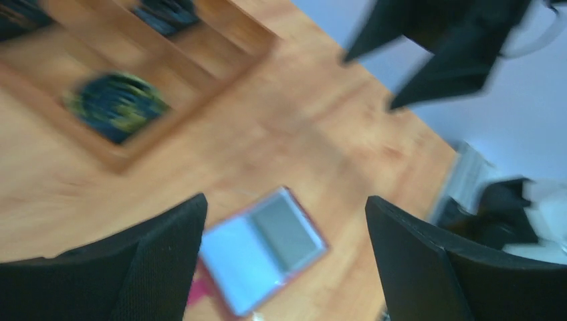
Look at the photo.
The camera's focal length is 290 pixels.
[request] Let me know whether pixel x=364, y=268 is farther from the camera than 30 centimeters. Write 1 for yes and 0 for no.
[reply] 1
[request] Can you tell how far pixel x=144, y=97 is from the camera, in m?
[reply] Roughly 0.337 meters
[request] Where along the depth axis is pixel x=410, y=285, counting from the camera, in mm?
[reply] Roughly 97 millimeters
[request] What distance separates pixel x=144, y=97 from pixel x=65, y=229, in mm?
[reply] Roughly 162 millimeters
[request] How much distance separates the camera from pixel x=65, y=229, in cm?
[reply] Roughly 28.3 centimeters
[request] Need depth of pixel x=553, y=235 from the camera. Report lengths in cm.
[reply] Roughly 33.4 centimeters
